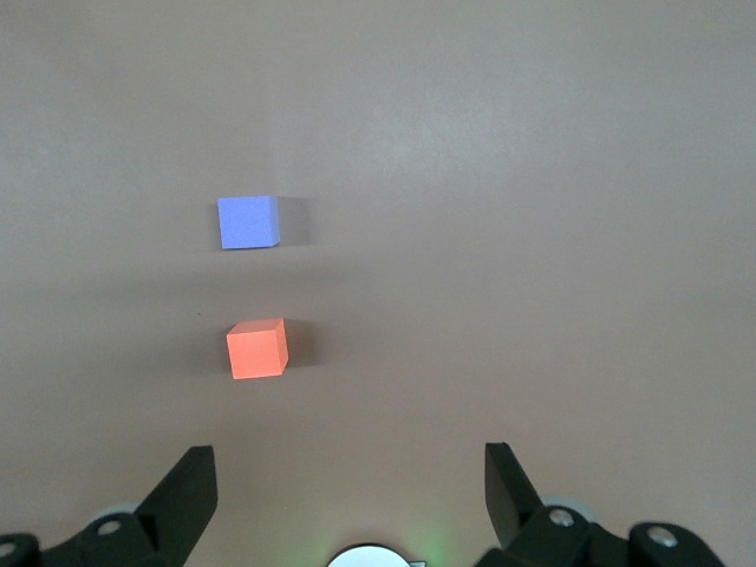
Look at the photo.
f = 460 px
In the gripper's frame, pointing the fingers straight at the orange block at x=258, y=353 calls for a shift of 14 centimetres to the left and 7 centimetres down.
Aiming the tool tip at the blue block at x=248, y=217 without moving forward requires 14 centimetres to the left and 10 centimetres up.
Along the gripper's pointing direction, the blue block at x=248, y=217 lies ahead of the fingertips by 39 centimetres.
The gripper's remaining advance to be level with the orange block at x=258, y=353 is 41 centimetres.
